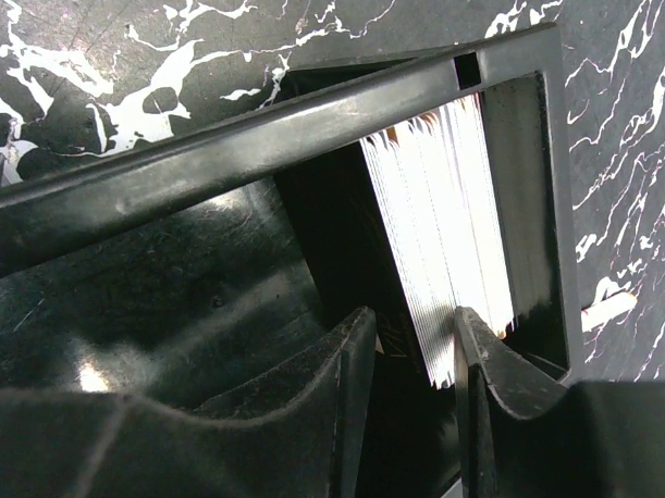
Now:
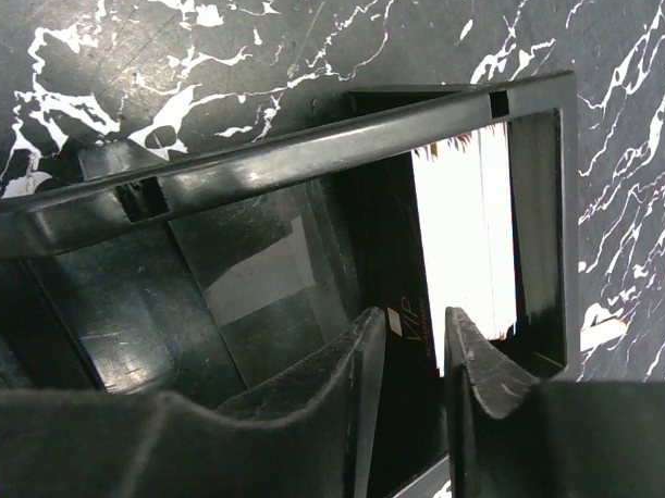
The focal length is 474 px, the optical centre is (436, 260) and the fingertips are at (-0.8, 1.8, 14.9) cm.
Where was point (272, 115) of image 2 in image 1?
[281, 76]
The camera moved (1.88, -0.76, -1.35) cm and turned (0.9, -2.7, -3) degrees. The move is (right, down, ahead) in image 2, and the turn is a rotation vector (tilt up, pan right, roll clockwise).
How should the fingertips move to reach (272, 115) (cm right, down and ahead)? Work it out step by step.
Same point in image 1: (281, 76)
Lens distortion: small
Without the rotation = (281, 76) rotated by (-0.9, 2.7, 3) degrees = (316, 80)
Shift in x = 316 - 272 = 44 px
Pixels from centre = 316 - 436 = -120 px
Depth = (focal length * move right - pixels from centre * move ahead) / shift = (474 * 1.88 - (-120) * (-1.35)) / 44 = (891.12 - 162) / 44 = 729.12 / 44 = 16.6 cm
Right of the camera = (x - centre x) * depth / focal length = (272 - 436) * 16.6 / 474 = -5.7 cm
Down from the camera = (y - centre y) * depth / focal length = (115 - 260) * 16.6 / 474 = -5.1 cm
From the fingertips = (right, down, depth) - fingertips = (-5.7, -5.1, 16.6) - (-0.8, 1.8, 14.9) = (-4.9, -6.9, 1.7) cm
If I closed now, would that point be between the fingertips? no
